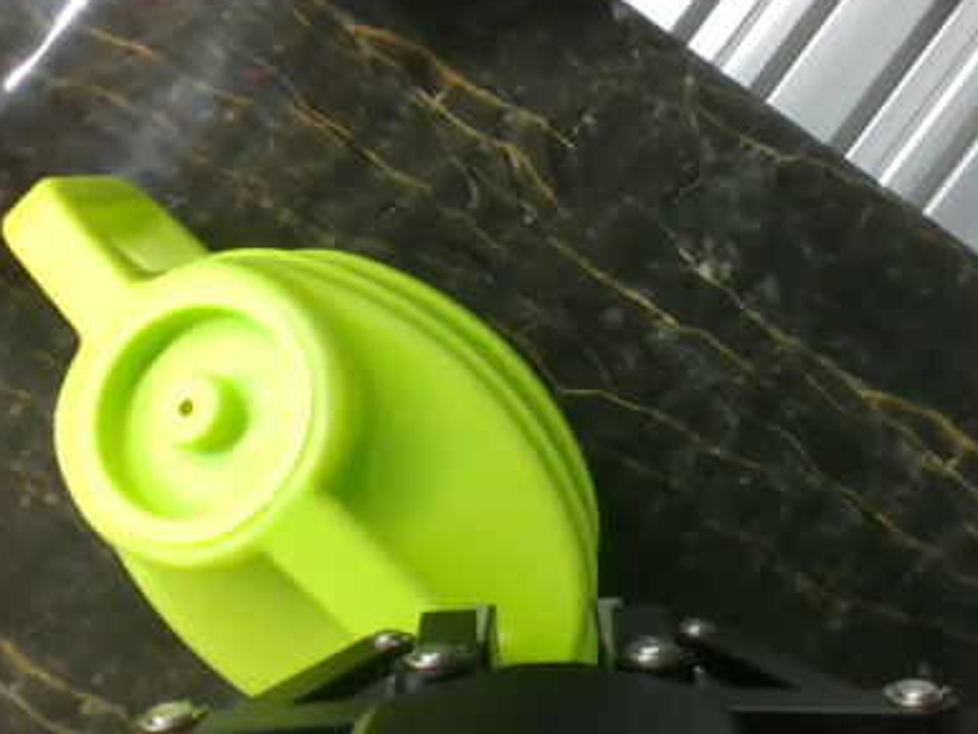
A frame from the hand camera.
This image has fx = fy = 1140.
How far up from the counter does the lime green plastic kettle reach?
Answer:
Roughly 6.9 inches.
